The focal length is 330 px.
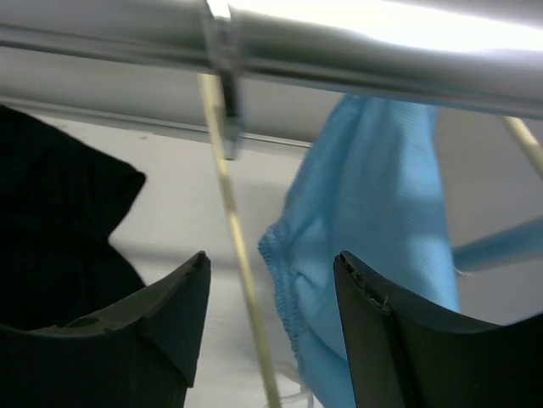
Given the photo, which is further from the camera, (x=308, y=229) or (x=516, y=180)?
(x=516, y=180)

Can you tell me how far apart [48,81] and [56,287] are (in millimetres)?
368

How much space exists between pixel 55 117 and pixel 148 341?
0.691 meters

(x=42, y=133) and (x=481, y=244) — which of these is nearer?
(x=481, y=244)

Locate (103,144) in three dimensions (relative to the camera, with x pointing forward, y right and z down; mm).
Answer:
(604, -315, -112)

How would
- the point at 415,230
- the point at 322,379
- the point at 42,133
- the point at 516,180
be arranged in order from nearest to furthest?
the point at 415,230
the point at 322,379
the point at 516,180
the point at 42,133

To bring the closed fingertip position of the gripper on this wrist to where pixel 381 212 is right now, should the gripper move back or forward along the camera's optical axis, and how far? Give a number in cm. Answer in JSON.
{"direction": "forward", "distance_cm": 5.9}

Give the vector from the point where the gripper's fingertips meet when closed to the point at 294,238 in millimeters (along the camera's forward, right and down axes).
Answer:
(167, 20, 7)

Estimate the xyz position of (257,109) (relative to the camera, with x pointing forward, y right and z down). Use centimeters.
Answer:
(62.6, -3.4, -18.2)

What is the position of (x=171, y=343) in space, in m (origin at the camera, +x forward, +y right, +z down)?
(0.091, -0.028, 0.038)

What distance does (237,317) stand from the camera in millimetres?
529

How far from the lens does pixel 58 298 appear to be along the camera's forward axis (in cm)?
47.3

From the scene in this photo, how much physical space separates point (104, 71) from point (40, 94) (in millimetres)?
158

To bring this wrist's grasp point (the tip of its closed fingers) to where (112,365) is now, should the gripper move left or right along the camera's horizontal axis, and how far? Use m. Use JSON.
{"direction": "left", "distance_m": 0.027}

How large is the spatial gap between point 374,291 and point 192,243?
1.628 feet

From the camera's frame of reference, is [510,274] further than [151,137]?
No

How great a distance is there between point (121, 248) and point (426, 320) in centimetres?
55.4

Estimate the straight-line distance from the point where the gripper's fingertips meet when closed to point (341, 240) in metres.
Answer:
0.128

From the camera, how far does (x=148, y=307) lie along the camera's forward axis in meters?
0.085

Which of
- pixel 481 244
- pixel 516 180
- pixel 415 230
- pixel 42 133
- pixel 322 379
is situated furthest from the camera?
pixel 42 133

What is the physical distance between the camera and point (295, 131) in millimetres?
666

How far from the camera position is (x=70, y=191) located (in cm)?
54.1

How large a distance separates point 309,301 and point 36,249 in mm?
437

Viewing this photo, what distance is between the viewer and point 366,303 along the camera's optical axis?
0.311 feet

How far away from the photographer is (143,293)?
0.306 feet

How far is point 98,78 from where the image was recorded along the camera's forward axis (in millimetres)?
578

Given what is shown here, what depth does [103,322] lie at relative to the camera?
2.87 inches
